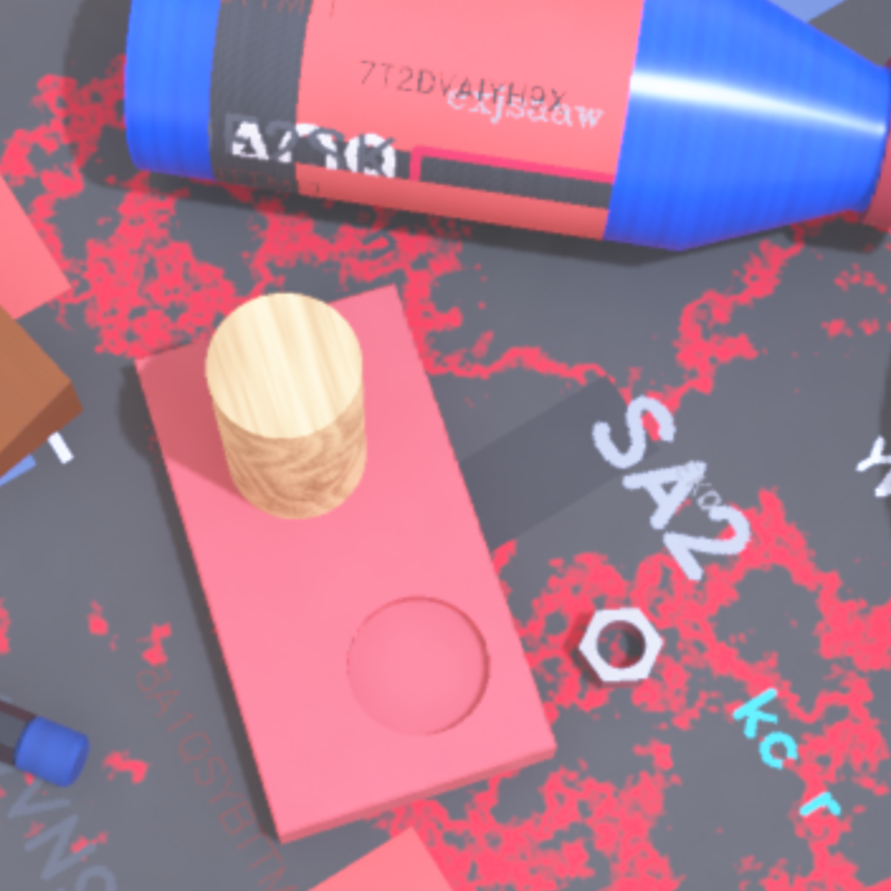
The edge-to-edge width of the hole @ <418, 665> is 1.0 inches.
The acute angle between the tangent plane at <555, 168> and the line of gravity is 29°.
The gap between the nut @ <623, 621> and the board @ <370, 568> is 0.4 inches.
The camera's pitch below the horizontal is 70°.
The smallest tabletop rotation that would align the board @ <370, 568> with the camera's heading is 22°.
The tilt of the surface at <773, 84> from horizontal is 25°.
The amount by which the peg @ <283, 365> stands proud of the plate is 1.7 inches.
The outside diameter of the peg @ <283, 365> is 1.0 inches.
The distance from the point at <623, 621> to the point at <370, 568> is 1.8 inches.
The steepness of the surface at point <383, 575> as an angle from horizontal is 0°.
